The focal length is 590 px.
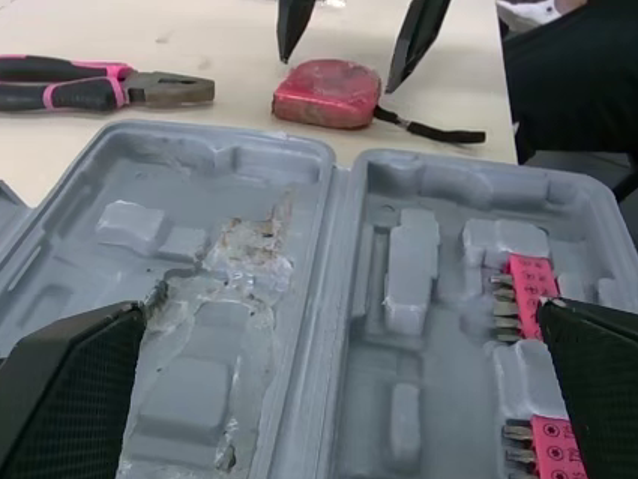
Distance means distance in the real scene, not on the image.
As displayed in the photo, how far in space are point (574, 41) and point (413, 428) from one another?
84.4 cm

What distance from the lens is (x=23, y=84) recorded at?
0.351 meters

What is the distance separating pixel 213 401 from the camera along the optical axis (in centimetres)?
19.3

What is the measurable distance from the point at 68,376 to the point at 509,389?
6.20 inches

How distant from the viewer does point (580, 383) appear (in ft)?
0.296

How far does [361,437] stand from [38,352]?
0.131m

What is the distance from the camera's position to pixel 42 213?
24.6cm

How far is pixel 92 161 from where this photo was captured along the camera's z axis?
27.8 cm

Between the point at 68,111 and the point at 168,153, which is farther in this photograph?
the point at 68,111

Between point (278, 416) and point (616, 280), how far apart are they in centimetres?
14.6

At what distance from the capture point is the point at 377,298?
0.226 m

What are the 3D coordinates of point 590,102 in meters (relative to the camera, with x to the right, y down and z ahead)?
(0.390, -0.196, 0.877)

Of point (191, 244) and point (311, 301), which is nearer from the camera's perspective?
point (311, 301)

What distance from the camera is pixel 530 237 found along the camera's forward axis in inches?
9.85

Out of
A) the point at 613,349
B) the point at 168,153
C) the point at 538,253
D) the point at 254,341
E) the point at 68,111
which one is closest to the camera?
the point at 613,349

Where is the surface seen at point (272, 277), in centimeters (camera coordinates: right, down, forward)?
(-2.0, 1.5, 23.9)

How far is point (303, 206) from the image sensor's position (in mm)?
269

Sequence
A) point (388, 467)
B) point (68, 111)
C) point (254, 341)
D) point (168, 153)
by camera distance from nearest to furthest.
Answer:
point (388, 467) → point (254, 341) → point (168, 153) → point (68, 111)

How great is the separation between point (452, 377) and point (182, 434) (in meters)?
0.093

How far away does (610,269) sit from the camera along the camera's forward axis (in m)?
0.243

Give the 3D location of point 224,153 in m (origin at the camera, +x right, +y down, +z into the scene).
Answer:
(-0.048, -0.042, 0.297)

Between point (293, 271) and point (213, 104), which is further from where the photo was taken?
point (213, 104)

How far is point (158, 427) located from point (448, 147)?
0.229 meters
